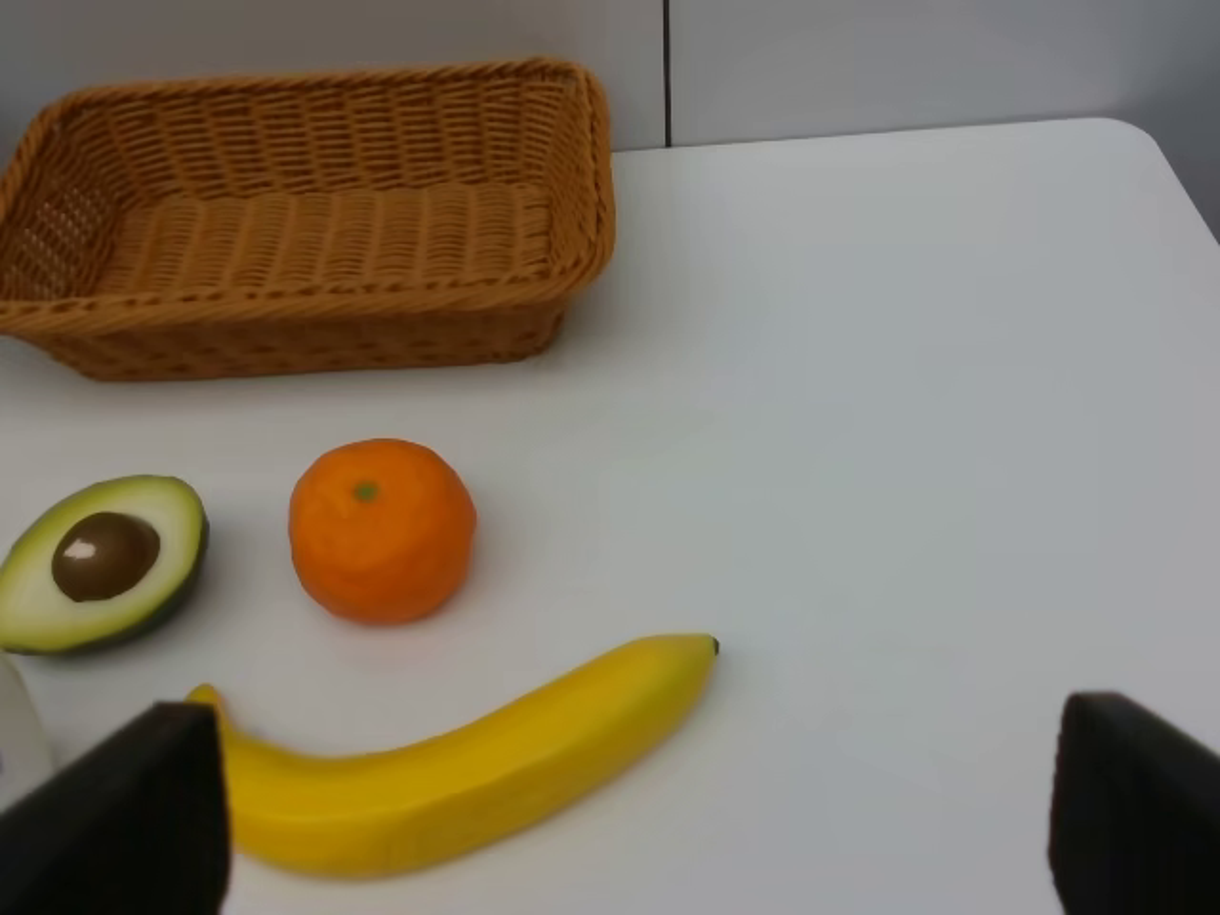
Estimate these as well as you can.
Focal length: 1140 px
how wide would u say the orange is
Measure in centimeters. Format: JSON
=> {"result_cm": 6.9}
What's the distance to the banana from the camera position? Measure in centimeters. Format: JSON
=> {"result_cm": 37.1}
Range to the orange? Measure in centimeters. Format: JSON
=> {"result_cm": 43.0}
